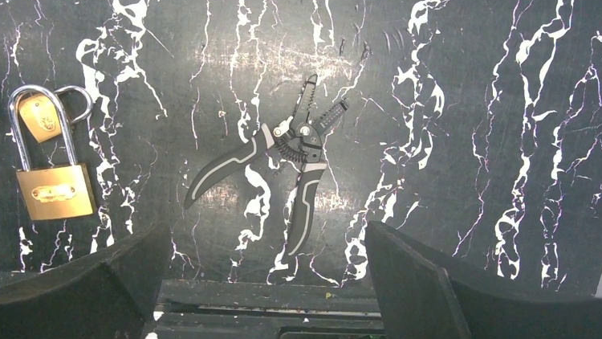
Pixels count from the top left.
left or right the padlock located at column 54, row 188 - Left.
